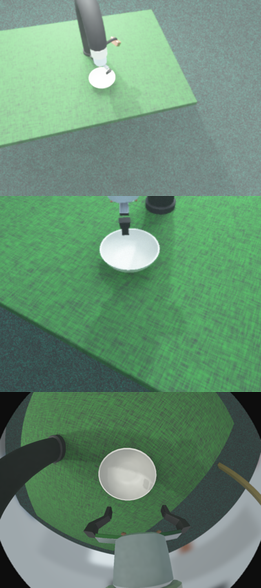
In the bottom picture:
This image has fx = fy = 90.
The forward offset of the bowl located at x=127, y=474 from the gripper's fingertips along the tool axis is 12.6 centimetres.
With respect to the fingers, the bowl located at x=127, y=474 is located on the left.
